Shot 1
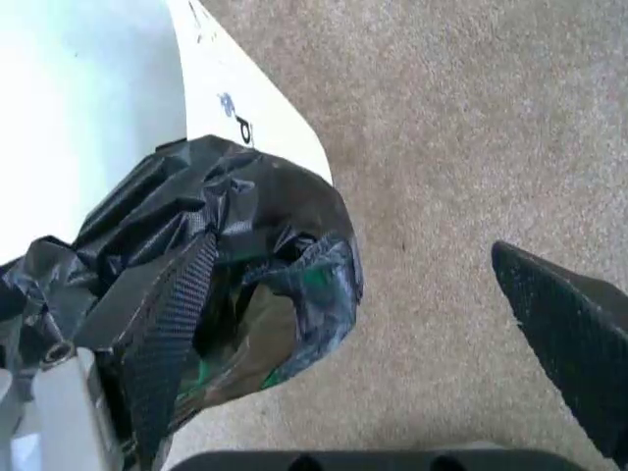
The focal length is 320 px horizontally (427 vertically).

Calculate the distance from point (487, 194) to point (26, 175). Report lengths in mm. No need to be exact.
441
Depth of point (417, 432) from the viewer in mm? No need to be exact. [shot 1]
366
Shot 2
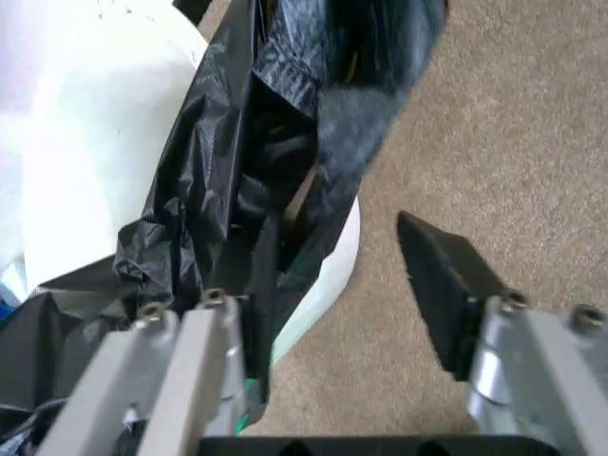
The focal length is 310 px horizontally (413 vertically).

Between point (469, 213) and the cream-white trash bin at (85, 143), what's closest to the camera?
cream-white trash bin at (85, 143)
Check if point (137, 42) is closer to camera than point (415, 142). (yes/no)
Yes
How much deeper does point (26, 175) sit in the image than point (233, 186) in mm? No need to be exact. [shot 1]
156
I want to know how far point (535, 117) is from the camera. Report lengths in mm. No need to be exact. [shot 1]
320
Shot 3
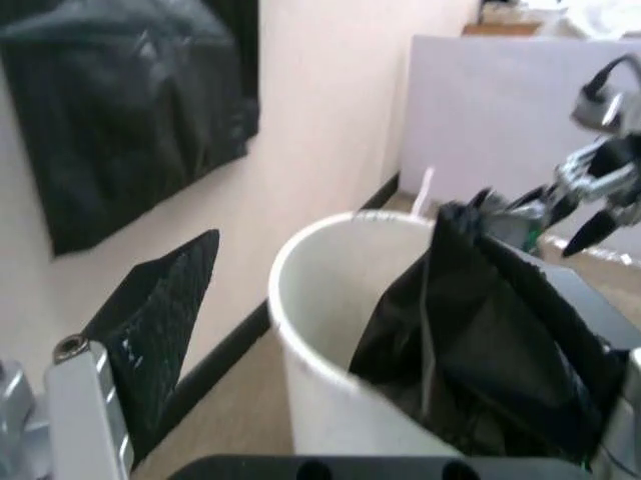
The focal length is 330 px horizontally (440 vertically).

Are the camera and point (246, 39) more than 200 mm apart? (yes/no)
Yes
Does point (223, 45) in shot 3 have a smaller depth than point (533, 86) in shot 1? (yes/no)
No
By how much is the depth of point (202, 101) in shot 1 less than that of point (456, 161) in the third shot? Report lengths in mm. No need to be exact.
961
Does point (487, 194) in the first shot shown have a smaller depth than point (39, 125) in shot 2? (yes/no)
No
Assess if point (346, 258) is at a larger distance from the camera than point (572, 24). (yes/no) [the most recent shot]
No
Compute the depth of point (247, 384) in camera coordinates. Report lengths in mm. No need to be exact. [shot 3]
600
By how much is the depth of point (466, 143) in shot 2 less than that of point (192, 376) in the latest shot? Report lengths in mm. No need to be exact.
203
